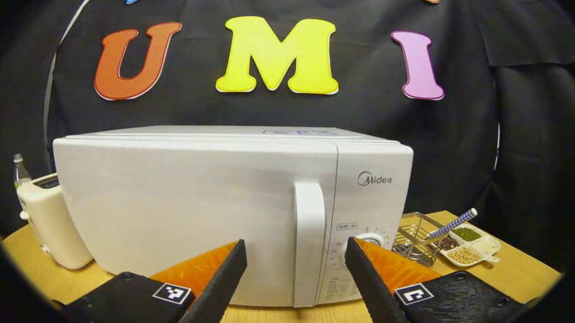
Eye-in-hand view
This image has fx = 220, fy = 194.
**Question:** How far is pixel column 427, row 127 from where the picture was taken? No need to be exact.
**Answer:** 54 centimetres

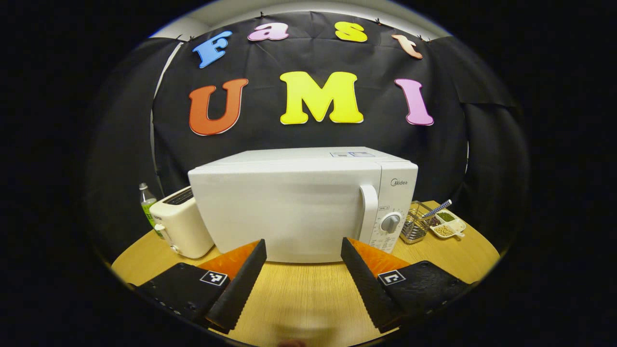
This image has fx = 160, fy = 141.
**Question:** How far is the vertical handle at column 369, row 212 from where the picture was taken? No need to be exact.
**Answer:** 18 centimetres

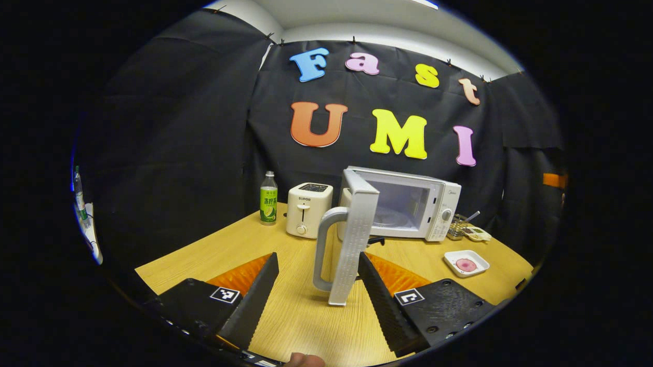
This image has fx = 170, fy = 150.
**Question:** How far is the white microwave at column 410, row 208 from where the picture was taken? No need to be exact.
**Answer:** 57 centimetres

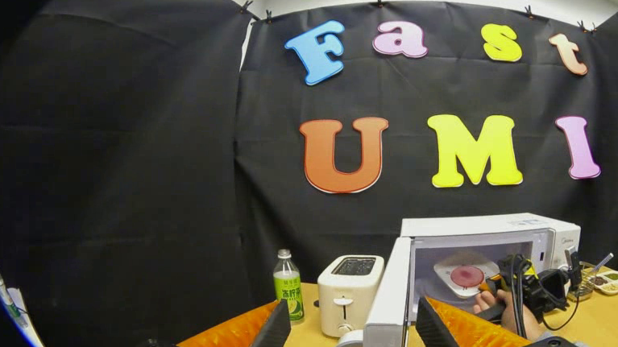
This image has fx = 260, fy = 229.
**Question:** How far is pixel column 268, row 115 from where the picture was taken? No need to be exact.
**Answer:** 94 centimetres

